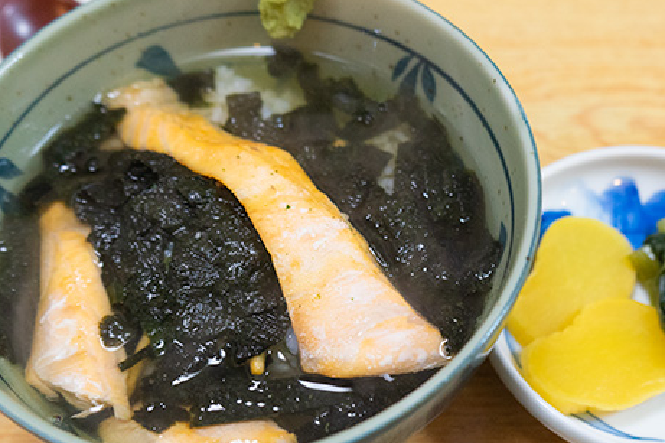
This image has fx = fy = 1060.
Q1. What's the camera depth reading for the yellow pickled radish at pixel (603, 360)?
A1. 28.8cm

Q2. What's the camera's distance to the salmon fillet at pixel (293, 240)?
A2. 27.0cm

